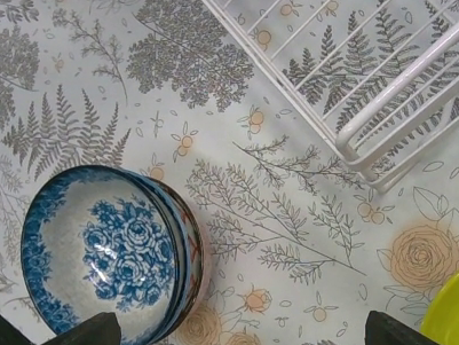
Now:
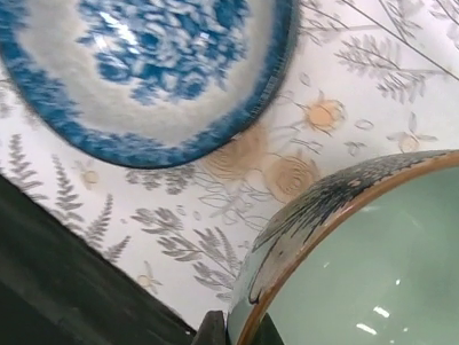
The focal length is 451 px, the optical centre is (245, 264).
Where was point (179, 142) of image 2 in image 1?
[139, 334]
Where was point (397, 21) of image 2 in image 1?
[293, 231]
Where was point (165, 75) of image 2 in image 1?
[137, 291]
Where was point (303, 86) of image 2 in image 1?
[240, 282]
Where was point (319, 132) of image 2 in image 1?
[256, 312]
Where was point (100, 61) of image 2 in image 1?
[98, 288]
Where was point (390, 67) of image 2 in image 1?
[295, 261]
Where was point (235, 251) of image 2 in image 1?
out of view
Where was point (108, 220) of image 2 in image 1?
out of view
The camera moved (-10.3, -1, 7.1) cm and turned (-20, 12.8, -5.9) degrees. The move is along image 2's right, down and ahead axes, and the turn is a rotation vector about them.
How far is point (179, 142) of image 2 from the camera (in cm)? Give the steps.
Same point in image 1: (139, 334)
Lens distortion: small
Corrected for the turn = (139, 334) rotated by (20, -12.8, 5.9) degrees = (23, 155)
Disparity in x = 23 - 179 = -156 px
Pixels from centre = 23 - 245 = -222 px
Depth = (focal length · move right - pixels from centre · move ahead) / disparity = (451 · (-10.3) - (-222) · 7.1) / (-156) = (-4645.3 - (-1576.2)) / (-156) = -3069.1 / (-156) = 19.7 cm
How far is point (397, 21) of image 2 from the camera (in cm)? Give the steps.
Same point in image 1: (293, 231)
Lens distortion: small
Corrected for the turn = (293, 231) rotated by (20, -12.8, 5.9) degrees = (203, 61)
Disparity in x = 203 - 397 = -194 px
Pixels from centre = 203 - 245 = -42 px
Depth = (focal length · move right - pixels from centre · move ahead) / disparity = (451 · (-10.3) - (-42) · 7.1) / (-194) = (-4645.3 - (-298.2)) / (-194) = -4347.1 / (-194) = 22.4 cm
